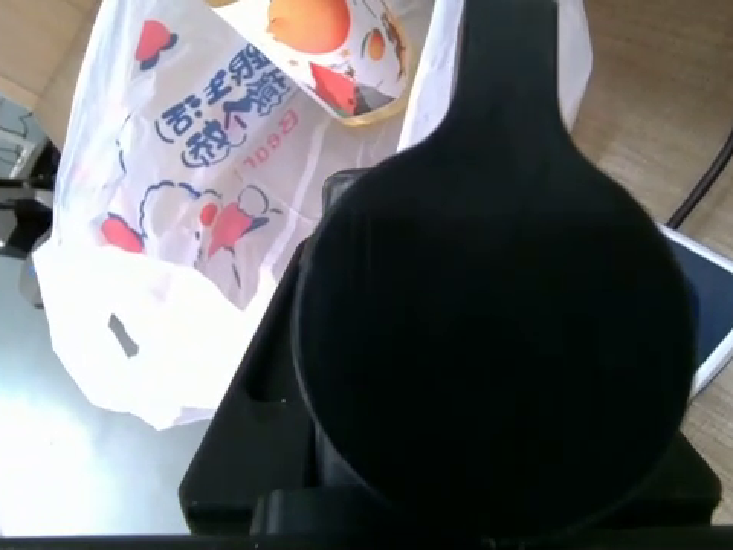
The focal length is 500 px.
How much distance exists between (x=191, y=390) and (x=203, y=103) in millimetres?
227

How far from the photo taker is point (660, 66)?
250 millimetres

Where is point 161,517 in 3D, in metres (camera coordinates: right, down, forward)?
(-0.550, 0.648, 1.332)

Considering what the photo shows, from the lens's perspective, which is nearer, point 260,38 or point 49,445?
point 260,38

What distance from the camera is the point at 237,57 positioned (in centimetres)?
35.7

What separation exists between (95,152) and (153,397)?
0.134 m

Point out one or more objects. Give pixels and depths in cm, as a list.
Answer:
- bag (177, 199): 37.0 cm

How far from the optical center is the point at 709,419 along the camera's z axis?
20.2cm

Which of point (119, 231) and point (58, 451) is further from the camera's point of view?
point (58, 451)

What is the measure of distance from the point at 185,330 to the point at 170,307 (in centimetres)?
1.4

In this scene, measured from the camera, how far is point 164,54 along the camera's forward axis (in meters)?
0.311

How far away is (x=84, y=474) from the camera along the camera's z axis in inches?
60.96

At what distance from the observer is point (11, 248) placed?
1.717 meters

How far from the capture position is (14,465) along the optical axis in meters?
1.784

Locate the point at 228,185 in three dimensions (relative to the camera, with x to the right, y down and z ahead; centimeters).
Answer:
(-10.5, -6.8, 38.0)

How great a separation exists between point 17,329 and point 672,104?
2.364 m

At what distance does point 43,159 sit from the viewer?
1.719 meters

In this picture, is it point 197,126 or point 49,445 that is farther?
point 49,445
